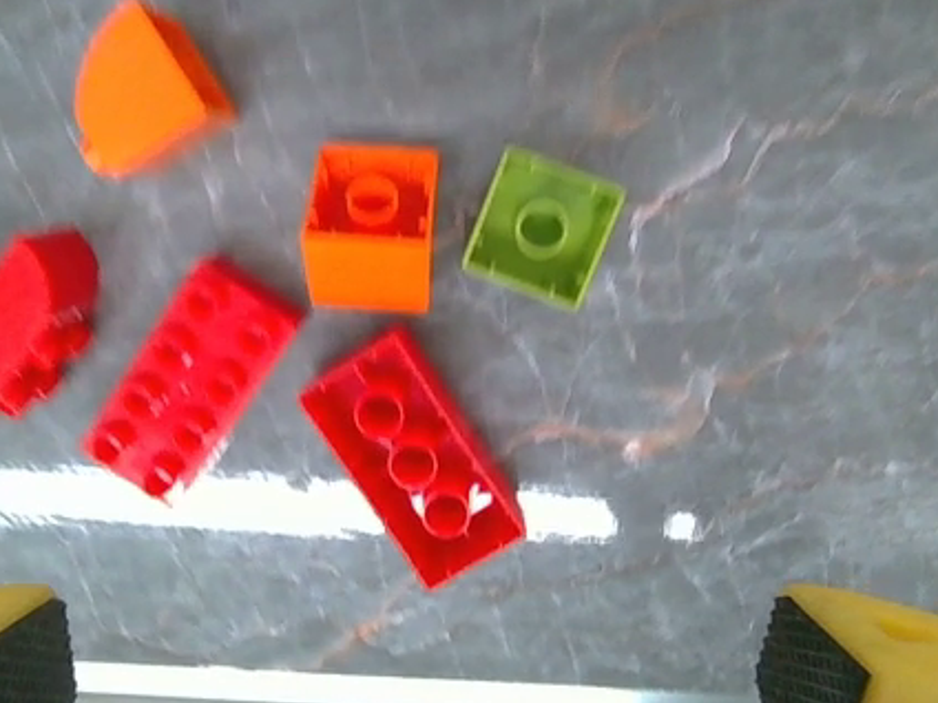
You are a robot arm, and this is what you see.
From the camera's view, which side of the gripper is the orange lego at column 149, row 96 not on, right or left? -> Right.
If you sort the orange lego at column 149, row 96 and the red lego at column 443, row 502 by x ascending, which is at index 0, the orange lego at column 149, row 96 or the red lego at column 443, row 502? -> The orange lego.
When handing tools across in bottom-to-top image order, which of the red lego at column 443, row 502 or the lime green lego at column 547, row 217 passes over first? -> The red lego.
